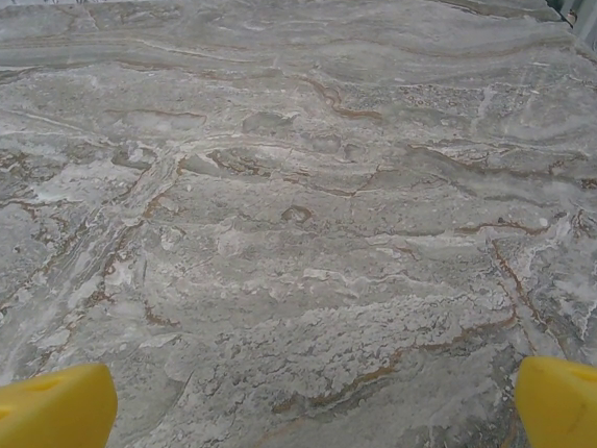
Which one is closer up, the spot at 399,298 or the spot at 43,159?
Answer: spot at 399,298
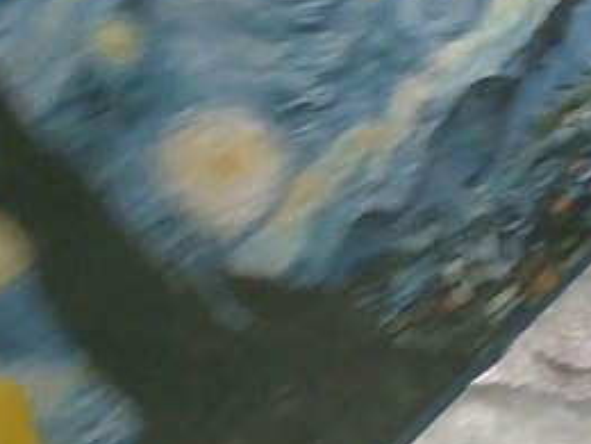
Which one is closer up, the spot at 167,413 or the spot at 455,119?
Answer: spot at 167,413
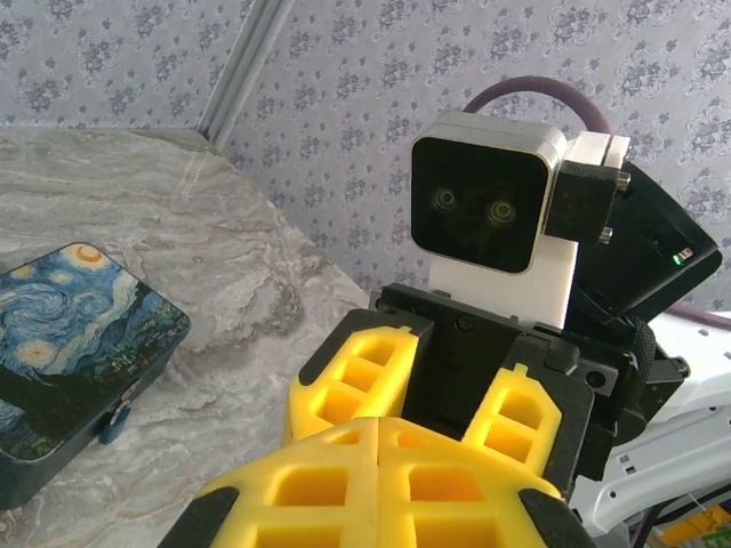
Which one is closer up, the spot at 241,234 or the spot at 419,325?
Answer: spot at 419,325
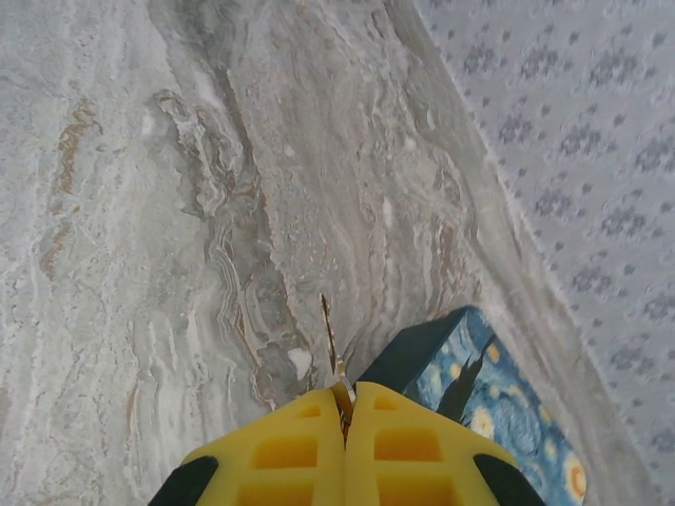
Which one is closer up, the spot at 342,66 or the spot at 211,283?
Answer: spot at 211,283
